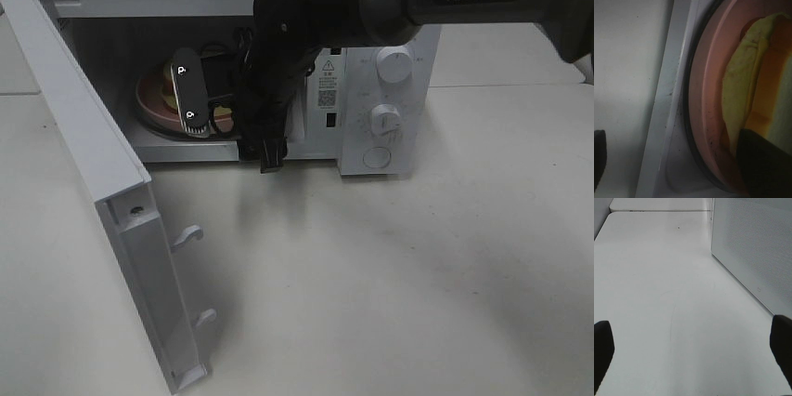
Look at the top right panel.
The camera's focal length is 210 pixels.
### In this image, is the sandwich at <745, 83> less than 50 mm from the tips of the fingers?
no

